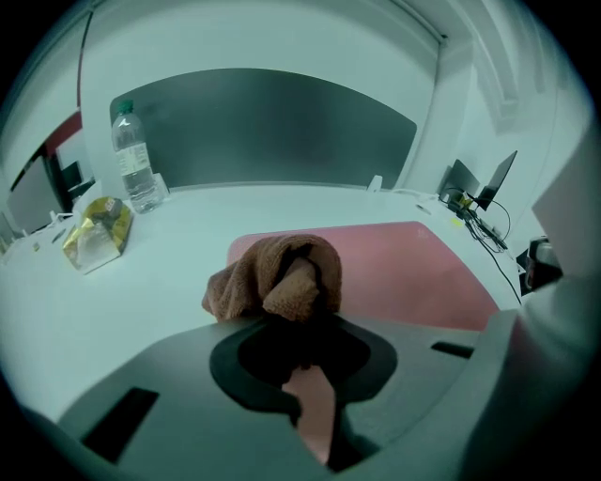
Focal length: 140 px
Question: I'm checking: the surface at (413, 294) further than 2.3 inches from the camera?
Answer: yes

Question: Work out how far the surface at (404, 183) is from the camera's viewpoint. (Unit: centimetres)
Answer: Somewhere near 76.3 centimetres.

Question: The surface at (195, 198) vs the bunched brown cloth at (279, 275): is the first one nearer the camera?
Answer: no

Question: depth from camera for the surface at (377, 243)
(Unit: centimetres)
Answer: The depth is 21.4 centimetres.

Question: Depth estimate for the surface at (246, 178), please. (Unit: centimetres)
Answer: It's 29.5 centimetres away.

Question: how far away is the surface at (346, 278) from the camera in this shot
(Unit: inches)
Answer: Depth: 6.1 inches.

